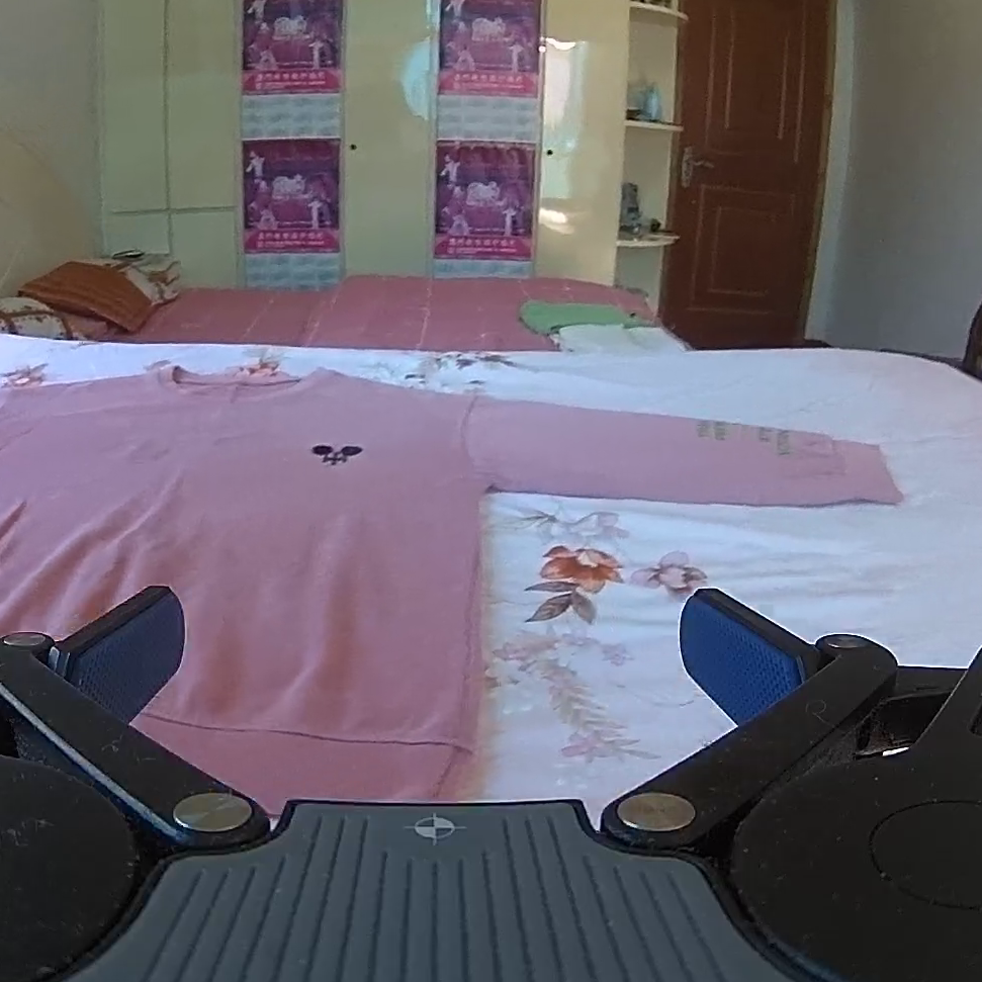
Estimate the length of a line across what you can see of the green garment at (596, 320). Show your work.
Real size ≈ 33.7 cm
Opposite edges: (518, 316), (646, 324)
Size in pixels = √((646 - 518)² + (324 - 316)²) = 128 px
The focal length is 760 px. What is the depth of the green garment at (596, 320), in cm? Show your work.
Depth = focal length · real size / size in pixels = 760 · 33.7 / 128 = 200.1 cm
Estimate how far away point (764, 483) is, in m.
0.551
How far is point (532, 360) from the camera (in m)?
0.820
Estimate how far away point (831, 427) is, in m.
0.649
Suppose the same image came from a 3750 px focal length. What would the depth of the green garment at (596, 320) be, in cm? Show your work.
Depth = focal length · real size / size in pixels = 3750 · 33.7 / 128 = 987.3 cm
